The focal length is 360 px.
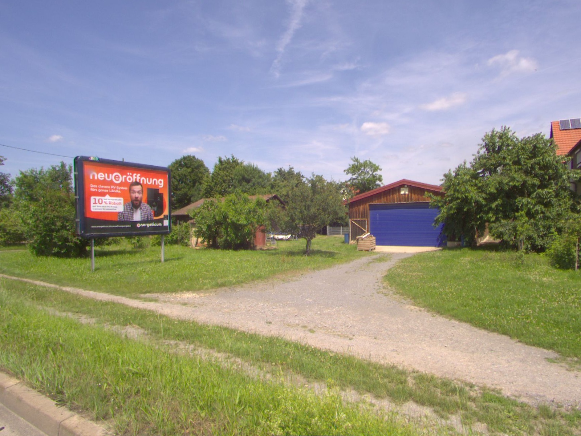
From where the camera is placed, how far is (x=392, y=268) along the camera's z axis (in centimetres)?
1427

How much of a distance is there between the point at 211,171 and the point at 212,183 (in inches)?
479

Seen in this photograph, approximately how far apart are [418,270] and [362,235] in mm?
15744

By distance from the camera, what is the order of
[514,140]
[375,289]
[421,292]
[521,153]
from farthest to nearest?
[514,140]
[521,153]
[375,289]
[421,292]

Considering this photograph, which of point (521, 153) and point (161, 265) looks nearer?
point (161, 265)

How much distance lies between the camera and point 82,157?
43.3 feet

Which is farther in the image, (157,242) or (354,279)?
(157,242)

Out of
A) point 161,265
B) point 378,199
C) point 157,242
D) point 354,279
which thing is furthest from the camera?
point 378,199

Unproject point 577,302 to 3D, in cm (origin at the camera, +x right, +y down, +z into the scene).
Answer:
(615, 173, 727)

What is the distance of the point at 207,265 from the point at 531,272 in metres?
11.9

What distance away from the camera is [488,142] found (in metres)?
20.5

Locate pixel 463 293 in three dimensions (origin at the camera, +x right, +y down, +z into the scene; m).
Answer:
(4.24, 1.76, 8.47)

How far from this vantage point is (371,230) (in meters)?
28.6

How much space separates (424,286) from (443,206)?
13.2 meters

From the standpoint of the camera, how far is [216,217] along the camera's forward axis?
2254 centimetres

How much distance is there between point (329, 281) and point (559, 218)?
13260 millimetres

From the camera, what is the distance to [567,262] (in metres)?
12.0

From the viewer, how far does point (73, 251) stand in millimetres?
18283

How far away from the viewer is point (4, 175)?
3065cm

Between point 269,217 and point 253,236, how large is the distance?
3.37m

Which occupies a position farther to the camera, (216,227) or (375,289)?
(216,227)

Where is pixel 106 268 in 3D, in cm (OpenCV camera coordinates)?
(-691, 183, 1385)

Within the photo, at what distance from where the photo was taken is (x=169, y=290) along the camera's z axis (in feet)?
34.4
